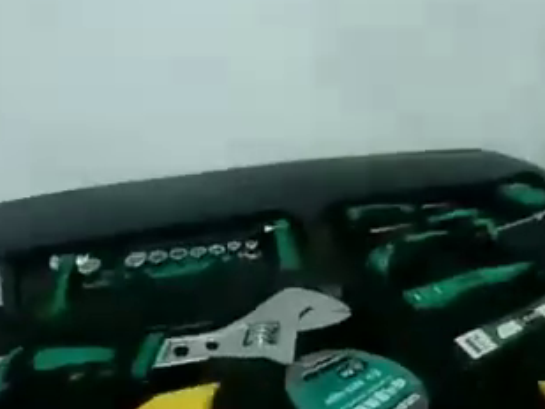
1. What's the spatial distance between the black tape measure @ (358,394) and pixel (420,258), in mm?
~124 millimetres
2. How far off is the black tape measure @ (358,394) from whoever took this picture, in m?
~0.129 metres
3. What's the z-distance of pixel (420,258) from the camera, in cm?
~22.7 centimetres
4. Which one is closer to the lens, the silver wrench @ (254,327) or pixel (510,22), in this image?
the silver wrench @ (254,327)
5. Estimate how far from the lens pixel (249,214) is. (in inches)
~12.1 inches
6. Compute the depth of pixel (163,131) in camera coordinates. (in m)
~0.522 metres
